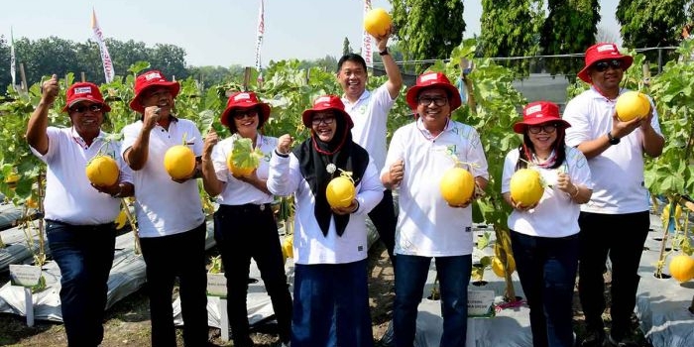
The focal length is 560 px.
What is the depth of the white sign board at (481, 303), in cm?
368.4
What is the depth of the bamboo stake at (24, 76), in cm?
550.8
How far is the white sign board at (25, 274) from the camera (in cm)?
512.5
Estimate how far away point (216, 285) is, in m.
4.512
